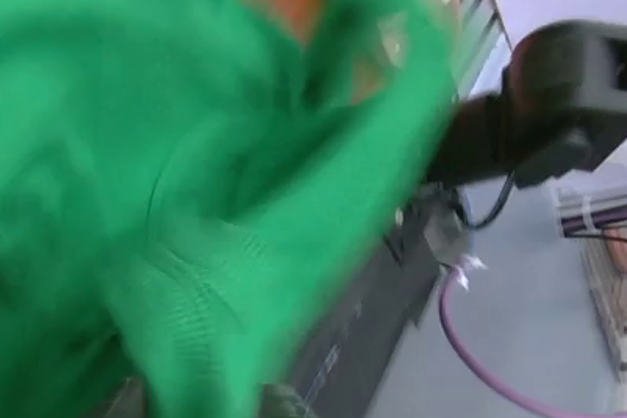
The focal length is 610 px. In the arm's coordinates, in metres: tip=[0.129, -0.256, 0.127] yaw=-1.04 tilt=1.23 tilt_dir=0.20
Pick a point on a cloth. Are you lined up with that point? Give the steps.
Cloth: at (44, 169)
Going straight down, the gripper lands at: (31, 410)
Error right in the image: about -0.011 m (as if seen from straight overhead; perspective puts the point's pixel right of the landing spot)
Error up in the image: about 0.082 m
Image right, in the arm's axes = (cos(yaw), sin(yaw)) = (cos(-1.04), sin(-1.04)) = (0.506, -0.862)
Image up, in the arm's axes = (-sin(yaw), cos(yaw)) = (0.862, 0.506)
Move = error right * image right + error up * image up = -0.011 * (0.506, -0.862) + 0.082 * (0.862, 0.506) = (0.065, 0.051) m
Goal = tip + move = (0.129, -0.256) + (0.065, 0.051) = (0.194, -0.205) m
Distance to move = sqrt(0.065^2 + 0.051^2) = 0.083 m
Lined up (within 0.02 m)? 0.083 >= 0.02, so no
